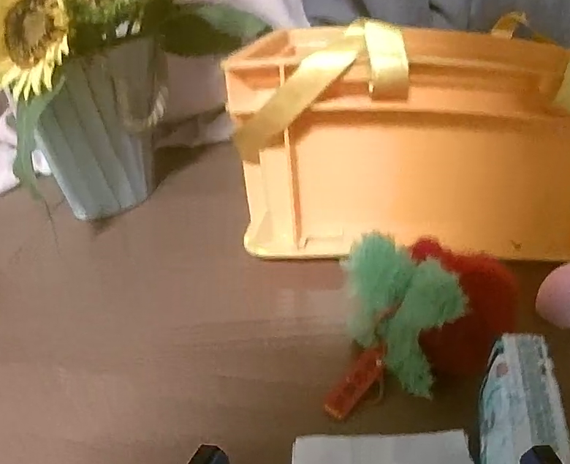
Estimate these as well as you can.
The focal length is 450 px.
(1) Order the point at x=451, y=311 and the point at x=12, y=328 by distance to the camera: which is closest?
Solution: point at x=451, y=311
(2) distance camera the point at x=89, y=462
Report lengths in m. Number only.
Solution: 0.198
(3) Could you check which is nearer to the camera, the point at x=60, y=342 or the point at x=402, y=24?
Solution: point at x=60, y=342
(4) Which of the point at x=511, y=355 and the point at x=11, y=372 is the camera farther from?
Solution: point at x=11, y=372
